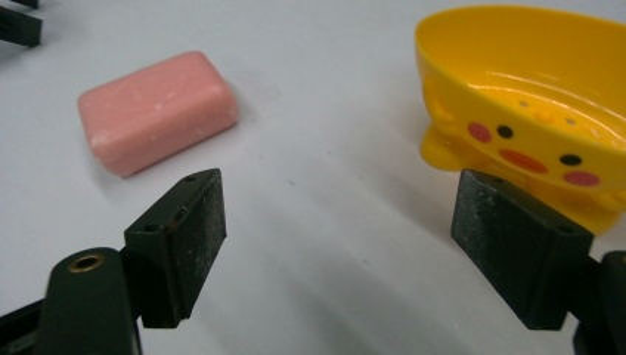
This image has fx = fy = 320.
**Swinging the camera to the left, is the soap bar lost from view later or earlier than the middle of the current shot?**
later

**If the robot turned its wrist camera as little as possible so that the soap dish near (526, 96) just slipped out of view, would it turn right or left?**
left

